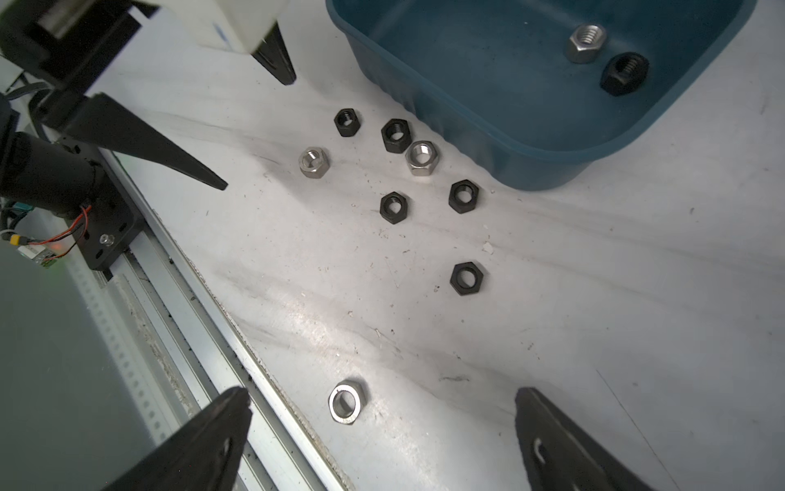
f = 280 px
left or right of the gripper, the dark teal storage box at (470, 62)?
right

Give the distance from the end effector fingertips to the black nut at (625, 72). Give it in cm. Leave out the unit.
27

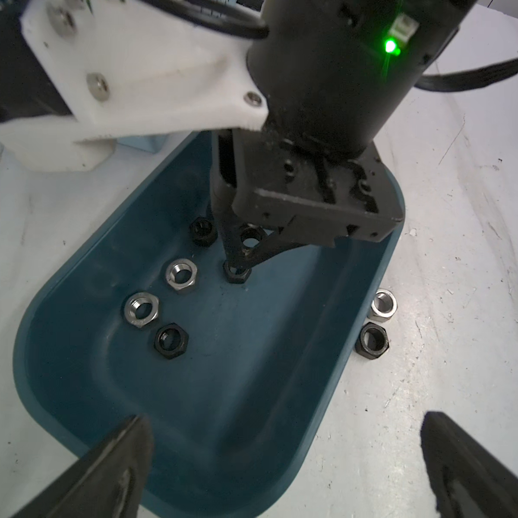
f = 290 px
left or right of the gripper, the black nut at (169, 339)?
left

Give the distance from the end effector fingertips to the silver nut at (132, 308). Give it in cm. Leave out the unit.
16

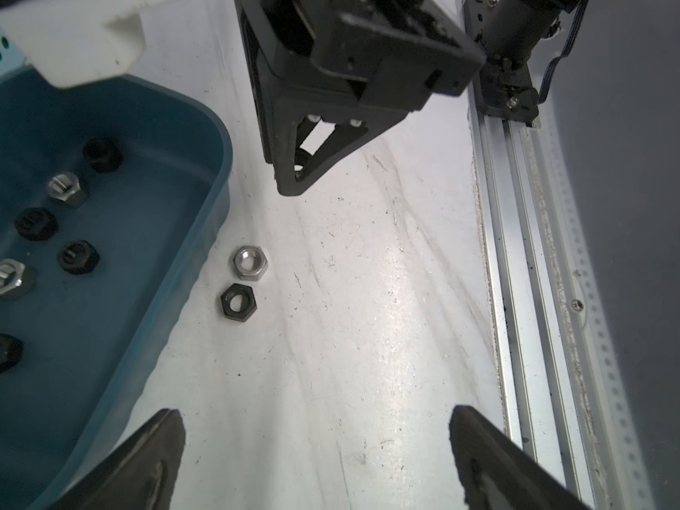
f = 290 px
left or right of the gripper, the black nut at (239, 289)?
left

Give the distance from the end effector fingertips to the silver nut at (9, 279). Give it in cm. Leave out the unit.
22

